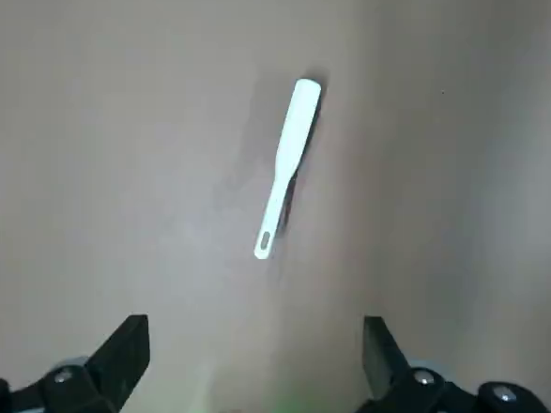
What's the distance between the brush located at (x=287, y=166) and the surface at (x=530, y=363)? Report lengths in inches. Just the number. 22.2
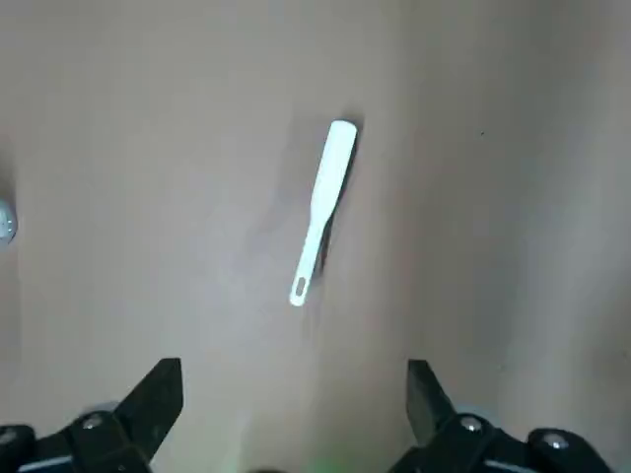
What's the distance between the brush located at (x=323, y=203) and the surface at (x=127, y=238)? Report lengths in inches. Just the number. 13.1
